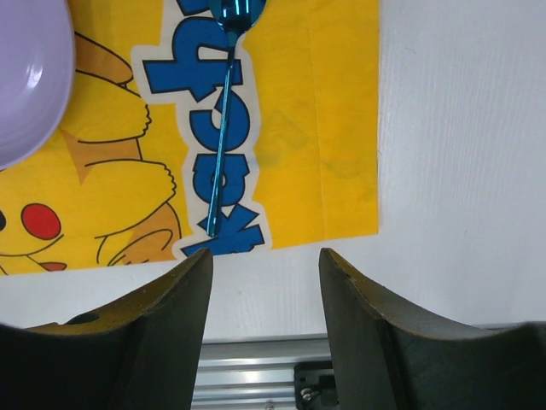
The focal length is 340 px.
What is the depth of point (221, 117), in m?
0.243
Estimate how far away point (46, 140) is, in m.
0.224
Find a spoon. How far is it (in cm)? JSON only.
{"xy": [235, 16], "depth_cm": 21.4}
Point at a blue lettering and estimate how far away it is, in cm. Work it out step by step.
Location: (194, 74)
Edges: (172, 46), (215, 87)
Apparent span = sqrt((215 - 172)^2 + (87 - 46)^2) = 59 px
True span: about 3.8 cm
Distance from the camera = focal length * true span / apparent span = 340 * 3.8 / 59 = 21.9 cm
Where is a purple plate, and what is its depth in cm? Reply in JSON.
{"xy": [37, 33], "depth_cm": 21.4}
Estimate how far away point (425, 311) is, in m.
0.082
